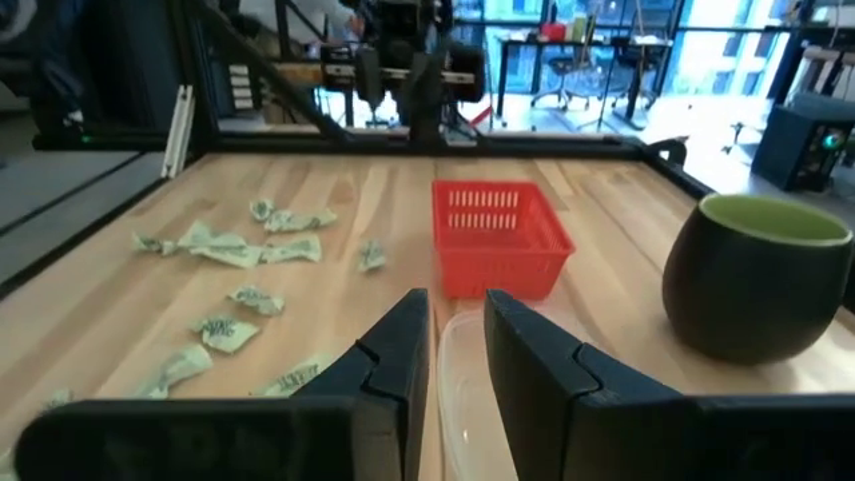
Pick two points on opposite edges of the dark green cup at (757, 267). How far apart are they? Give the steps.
Real size ≈ 12.5 cm
Opposite edges: (734, 361), (775, 198)
Apparent size = √((775 − 734)² + (361 − 198)²) = 168 px
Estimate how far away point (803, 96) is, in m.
3.02
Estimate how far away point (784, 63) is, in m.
3.42
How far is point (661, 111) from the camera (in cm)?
392.3
